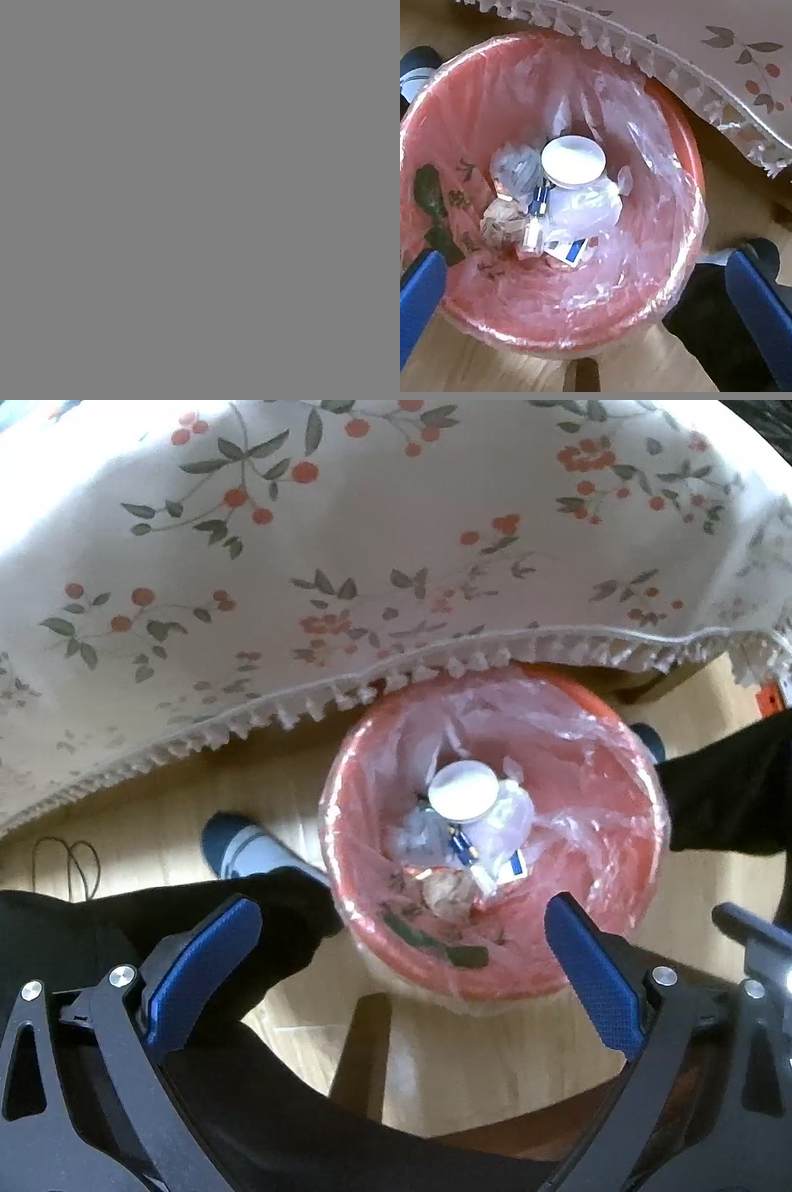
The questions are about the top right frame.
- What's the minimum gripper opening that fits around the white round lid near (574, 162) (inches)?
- 3.4 in
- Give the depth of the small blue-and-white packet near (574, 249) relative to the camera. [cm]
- 51.3 cm
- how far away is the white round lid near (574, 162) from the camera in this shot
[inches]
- 19.0 in
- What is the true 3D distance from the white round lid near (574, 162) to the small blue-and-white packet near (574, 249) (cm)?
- 13.6 cm
